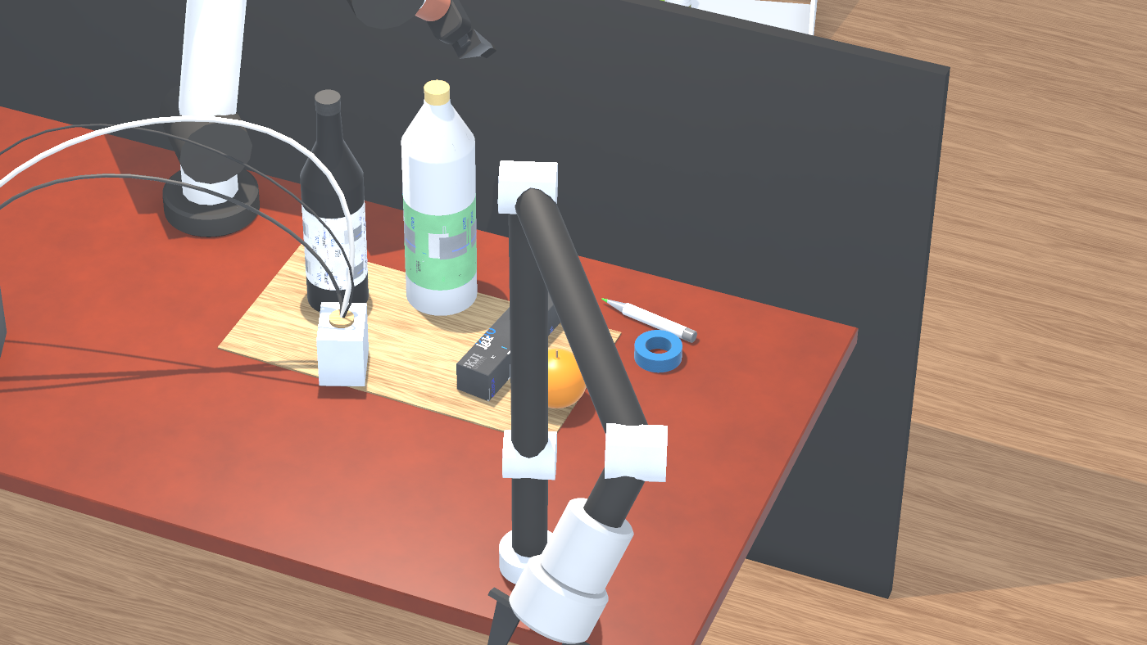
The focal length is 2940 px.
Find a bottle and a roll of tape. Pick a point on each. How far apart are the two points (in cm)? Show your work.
Bottle: at (439, 206), depth: about 350.1 cm
Roll of tape: at (658, 359), depth: about 352.2 cm
Offset in the image plane: about 31.9 cm
Depth offset = 352.2 - 350.1 = 2.1 cm
Total distance = sqrt(offset in the image plane^2 + depth offset^2) = sqrt(31.9^2 + 2.1^2) = 32.0 cm
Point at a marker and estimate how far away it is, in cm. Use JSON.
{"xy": [654, 320], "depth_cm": 358.9}
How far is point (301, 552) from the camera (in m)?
3.29
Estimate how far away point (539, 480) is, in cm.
316.7
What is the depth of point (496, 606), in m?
2.76
